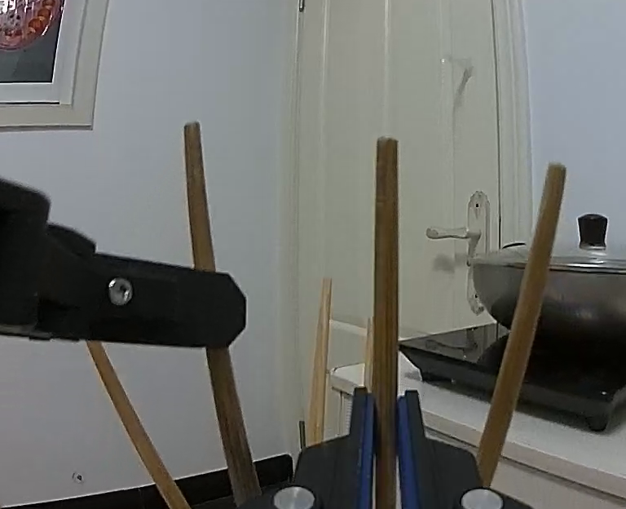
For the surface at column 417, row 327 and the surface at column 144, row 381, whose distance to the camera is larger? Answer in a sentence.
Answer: Given the surface at column 417, row 327 and the surface at column 144, row 381, the farther one from the lens is the surface at column 144, row 381.
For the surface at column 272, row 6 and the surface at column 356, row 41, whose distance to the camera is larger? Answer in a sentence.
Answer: Given the surface at column 272, row 6 and the surface at column 356, row 41, the farther one from the lens is the surface at column 272, row 6.
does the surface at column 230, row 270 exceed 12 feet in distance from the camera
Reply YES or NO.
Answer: NO
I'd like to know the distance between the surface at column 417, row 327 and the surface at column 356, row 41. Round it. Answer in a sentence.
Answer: Going straight from the surface at column 417, row 327 to the surface at column 356, row 41 covers 3 feet.
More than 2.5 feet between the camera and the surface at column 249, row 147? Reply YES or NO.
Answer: YES
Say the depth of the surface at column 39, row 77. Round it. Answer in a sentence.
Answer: Measured from the camera, the surface at column 39, row 77 is 5 feet away.
